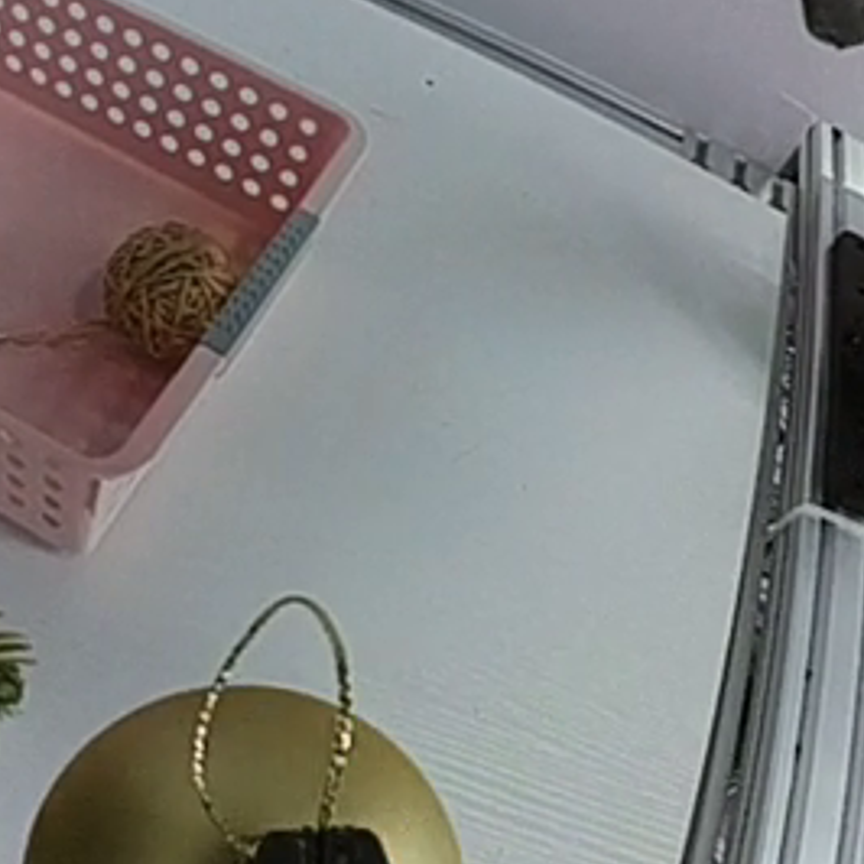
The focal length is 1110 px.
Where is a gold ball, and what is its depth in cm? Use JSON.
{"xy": [173, 277], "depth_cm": 43.3}
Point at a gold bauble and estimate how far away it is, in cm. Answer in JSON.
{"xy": [121, 829], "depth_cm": 11.5}
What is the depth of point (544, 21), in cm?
69.0
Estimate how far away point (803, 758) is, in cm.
41.9
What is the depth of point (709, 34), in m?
0.655
